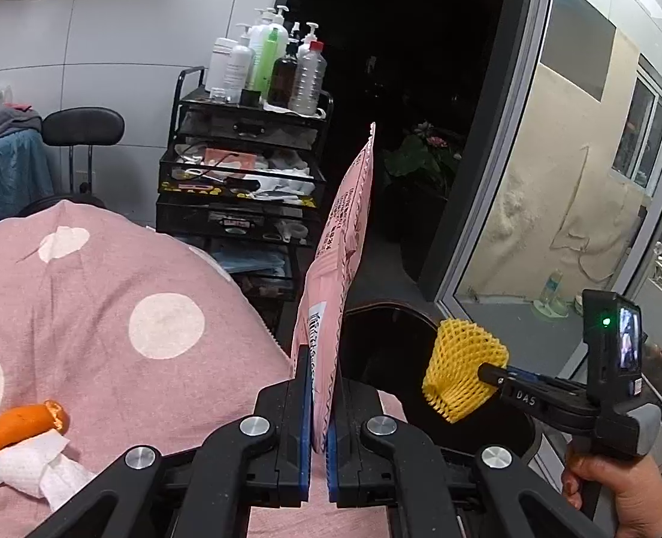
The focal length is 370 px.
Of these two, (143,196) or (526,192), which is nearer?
(143,196)

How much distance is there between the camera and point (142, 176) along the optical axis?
3.936ft

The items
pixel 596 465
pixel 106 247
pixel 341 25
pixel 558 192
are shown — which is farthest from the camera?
pixel 341 25

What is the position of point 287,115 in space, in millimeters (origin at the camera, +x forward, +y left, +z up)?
(763, 94, 339)

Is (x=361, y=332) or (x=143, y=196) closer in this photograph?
(x=361, y=332)

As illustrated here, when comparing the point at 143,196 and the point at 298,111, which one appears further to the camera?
the point at 143,196

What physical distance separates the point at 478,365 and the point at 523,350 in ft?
4.94

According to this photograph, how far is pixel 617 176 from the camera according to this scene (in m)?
1.71

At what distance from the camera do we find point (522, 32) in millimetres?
1175

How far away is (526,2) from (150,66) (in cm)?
153.6

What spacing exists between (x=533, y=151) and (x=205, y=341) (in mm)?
1693

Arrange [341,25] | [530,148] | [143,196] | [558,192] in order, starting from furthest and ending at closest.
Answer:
[341,25]
[558,192]
[530,148]
[143,196]

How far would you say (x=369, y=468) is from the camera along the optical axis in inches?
2.81

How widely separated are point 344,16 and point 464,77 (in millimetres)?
1053

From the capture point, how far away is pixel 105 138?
38.59 inches

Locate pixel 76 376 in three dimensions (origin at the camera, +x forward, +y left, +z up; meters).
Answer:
(0.237, 0.204, -0.089)

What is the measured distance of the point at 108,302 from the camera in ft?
0.92

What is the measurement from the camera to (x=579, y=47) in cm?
123.8

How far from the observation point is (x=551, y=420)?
206 millimetres

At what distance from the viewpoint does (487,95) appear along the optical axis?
140.6 centimetres

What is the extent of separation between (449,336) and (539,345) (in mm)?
1622

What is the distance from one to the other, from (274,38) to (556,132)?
4.553 feet

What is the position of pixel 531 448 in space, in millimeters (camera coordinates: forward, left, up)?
(326, -221, -197)
